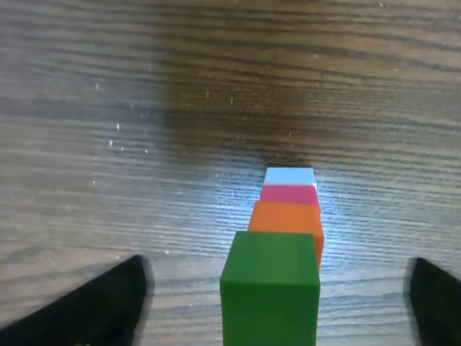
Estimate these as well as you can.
Question: Under 4 cm from my fingertips to the green cube near <270, 282>?
Answer: yes

Question: I want to touch the orange cube near <279, 216>. How should I move, in my own frame? Roughly is fine.
Answer: right by 0 cm, up by 1 cm, forward by 2 cm

